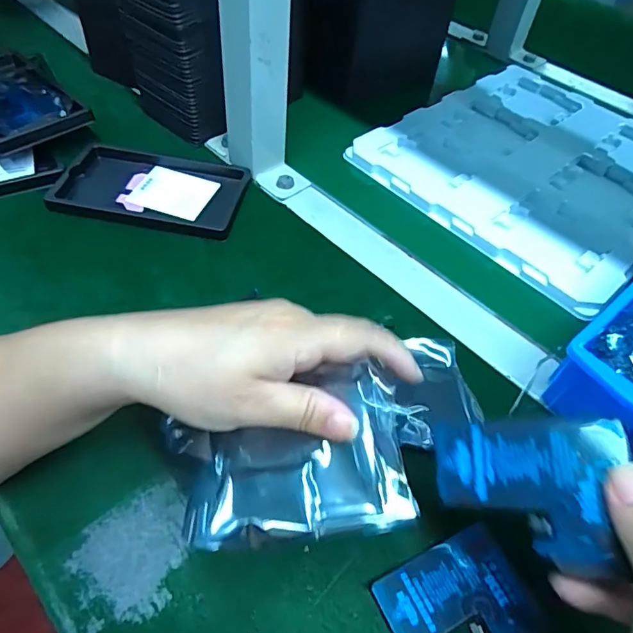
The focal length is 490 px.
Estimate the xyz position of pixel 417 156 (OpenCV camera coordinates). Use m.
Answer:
(0.107, -0.170, 0.519)

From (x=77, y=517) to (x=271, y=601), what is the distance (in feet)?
0.38

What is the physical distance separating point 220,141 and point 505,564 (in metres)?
0.44

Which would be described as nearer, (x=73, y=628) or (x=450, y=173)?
(x=73, y=628)

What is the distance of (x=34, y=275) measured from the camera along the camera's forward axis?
37.3cm

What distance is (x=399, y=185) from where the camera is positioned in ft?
1.57

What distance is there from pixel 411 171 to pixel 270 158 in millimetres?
146

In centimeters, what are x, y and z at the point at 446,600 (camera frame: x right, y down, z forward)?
(6.7, 14.6, 26.0)

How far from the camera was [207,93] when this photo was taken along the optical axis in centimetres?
46.1

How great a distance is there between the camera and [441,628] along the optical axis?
0.25 m

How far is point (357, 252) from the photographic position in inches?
16.86

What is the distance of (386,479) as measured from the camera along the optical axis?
0.746ft

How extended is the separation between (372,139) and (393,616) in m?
0.43

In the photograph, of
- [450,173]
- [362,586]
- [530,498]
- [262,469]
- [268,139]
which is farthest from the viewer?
[450,173]

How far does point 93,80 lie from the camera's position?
0.56m

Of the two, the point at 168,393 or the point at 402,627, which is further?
the point at 402,627

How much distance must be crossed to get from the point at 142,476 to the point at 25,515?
63 millimetres

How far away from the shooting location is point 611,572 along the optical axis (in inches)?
7.65

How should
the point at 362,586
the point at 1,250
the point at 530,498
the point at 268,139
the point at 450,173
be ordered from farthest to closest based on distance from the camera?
the point at 450,173
the point at 268,139
the point at 1,250
the point at 362,586
the point at 530,498

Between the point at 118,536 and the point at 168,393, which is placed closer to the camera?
the point at 168,393

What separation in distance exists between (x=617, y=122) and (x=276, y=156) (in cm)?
41.3

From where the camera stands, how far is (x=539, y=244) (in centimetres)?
45.3

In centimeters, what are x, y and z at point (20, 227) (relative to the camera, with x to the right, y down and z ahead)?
(-25.0, -7.6, 40.9)
